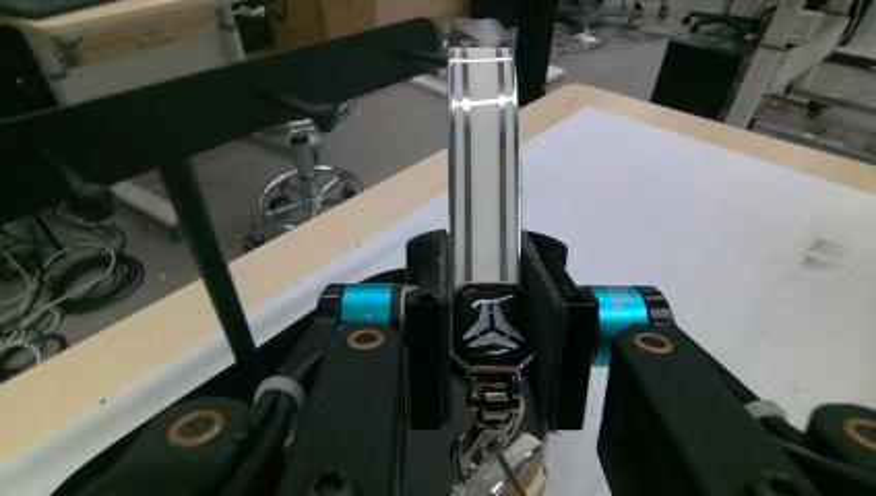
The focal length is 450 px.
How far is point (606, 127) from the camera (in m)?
0.550
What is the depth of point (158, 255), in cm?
142.7
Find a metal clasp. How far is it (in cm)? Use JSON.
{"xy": [486, 435], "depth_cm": 8.9}
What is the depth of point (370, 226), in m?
0.423
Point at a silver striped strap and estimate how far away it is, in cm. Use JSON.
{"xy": [486, 156], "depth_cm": 9.8}
